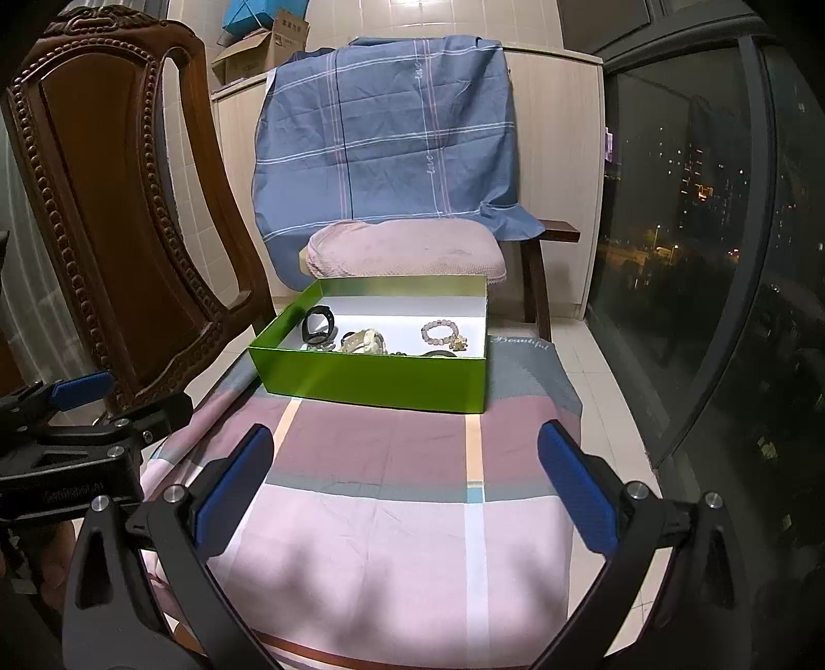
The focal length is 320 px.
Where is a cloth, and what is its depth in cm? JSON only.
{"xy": [370, 131], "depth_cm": 92.1}
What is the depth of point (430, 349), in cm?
42.8
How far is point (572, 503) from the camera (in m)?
0.078
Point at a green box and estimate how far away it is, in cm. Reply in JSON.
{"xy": [393, 303], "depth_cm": 49.8}
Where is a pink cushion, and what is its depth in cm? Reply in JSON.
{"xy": [405, 245], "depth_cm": 58.4}
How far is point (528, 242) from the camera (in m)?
0.886
